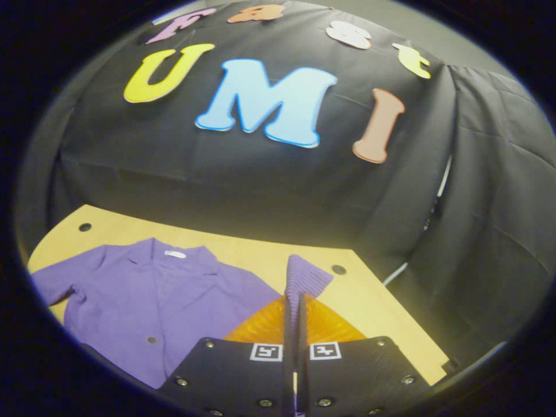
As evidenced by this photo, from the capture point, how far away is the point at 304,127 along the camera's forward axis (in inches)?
18.77

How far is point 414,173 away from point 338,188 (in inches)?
13.00

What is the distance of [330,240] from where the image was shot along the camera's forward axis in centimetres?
64.3

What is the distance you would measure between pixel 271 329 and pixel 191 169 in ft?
1.736

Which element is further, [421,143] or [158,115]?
[421,143]

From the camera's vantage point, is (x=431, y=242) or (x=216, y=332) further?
(x=431, y=242)

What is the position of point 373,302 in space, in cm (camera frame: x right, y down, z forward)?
(24.6, 27.9, 38.1)

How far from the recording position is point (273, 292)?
13.98 inches

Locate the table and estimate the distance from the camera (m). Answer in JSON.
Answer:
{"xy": [363, 301], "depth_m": 0.381}

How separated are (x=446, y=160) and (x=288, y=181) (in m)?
0.660

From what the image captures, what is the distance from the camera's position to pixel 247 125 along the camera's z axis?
18.33 inches

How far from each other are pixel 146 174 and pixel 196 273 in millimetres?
402

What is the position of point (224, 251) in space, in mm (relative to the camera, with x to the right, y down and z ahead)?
(-148, 132, 481)

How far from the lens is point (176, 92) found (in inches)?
16.08

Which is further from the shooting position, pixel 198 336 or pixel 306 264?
pixel 198 336

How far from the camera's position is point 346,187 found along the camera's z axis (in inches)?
22.70

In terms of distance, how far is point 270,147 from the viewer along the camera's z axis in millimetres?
497

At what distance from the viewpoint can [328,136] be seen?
0.503m
